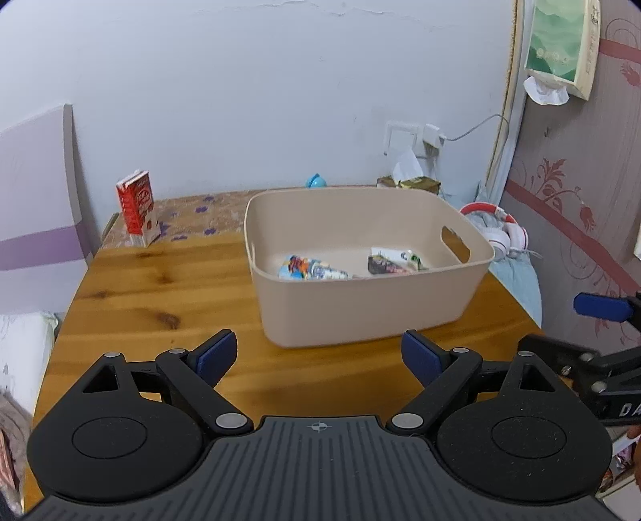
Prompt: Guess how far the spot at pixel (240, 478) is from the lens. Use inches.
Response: 1.7 inches

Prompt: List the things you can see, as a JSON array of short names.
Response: ["beige plastic bin", "small colourful packets", "wooden table", "red and white box", "white and red headphones", "tissue box on the table", "green tissue pack hanging on the right", "wall socket with white plug", "white cable", "small blue object", "black gripper with blue tips"]

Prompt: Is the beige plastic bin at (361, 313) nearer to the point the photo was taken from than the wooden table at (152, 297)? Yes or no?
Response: Yes

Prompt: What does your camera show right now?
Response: Your black gripper with blue-tipped fingers is in front of a wooden table holding a beige bin with a few small packets inside, with a red and white box, a tissue box and headphones around it.

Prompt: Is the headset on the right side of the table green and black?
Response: No, the headset on the right is white and red.

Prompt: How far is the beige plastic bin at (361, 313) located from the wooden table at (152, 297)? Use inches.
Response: 11.9 inches

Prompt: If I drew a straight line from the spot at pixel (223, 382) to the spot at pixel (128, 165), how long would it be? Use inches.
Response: 23.1 inches

